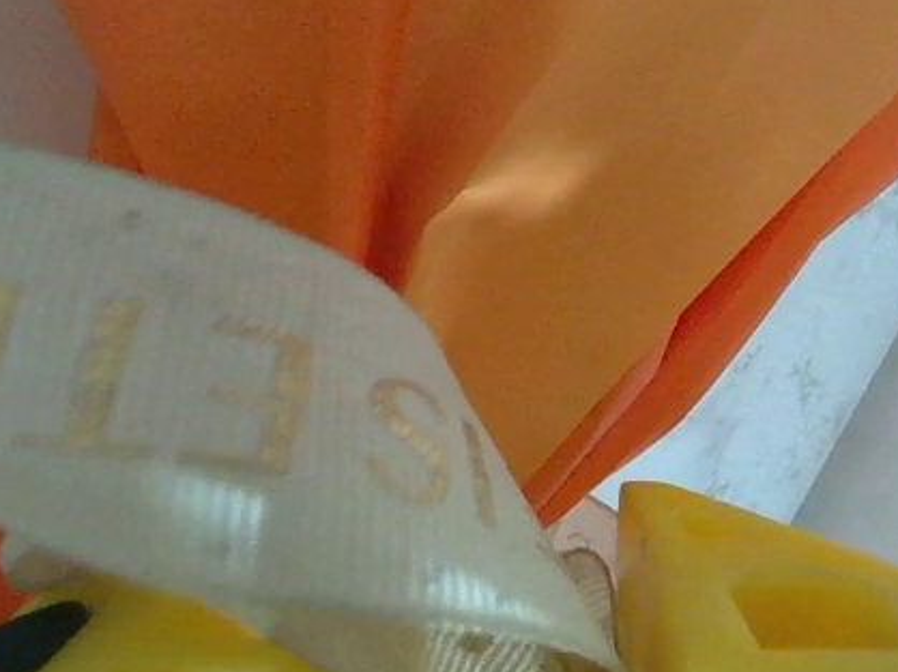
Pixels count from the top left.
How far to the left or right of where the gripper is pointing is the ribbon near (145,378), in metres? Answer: Compared with the fingertips, the ribbon near (145,378) sits off to the side by 0.025 m left.
